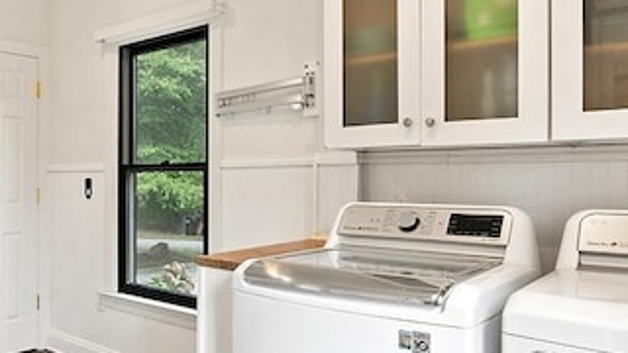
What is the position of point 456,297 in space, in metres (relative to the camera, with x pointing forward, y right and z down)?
(1.41, 0.30, 0.27)

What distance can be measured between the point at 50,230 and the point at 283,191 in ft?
6.63

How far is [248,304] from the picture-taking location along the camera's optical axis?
67.0 inches

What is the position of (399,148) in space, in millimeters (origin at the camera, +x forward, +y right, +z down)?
(2287, 289, -97)

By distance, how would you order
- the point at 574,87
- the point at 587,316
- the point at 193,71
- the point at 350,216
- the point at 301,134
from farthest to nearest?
1. the point at 193,71
2. the point at 301,134
3. the point at 350,216
4. the point at 574,87
5. the point at 587,316

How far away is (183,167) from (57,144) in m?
1.19

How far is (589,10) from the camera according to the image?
185cm

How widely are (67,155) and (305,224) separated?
1951 millimetres

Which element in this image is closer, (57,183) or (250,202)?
(250,202)

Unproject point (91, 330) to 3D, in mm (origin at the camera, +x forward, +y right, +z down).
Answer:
(3681, -1413, 979)

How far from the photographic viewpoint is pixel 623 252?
5.85ft

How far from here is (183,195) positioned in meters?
3.35

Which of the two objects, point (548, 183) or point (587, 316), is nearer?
point (587, 316)

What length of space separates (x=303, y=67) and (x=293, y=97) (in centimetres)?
13

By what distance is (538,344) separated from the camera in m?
1.34

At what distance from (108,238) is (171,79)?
103cm

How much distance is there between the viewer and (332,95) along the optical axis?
7.45ft

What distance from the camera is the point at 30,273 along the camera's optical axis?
384 centimetres

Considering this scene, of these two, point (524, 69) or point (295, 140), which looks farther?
point (295, 140)

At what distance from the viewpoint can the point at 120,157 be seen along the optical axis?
3.56 metres

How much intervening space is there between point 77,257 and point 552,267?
111 inches

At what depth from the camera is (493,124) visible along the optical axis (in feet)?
6.47

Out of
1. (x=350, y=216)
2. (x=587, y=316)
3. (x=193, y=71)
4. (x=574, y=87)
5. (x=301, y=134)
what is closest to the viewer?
(x=587, y=316)
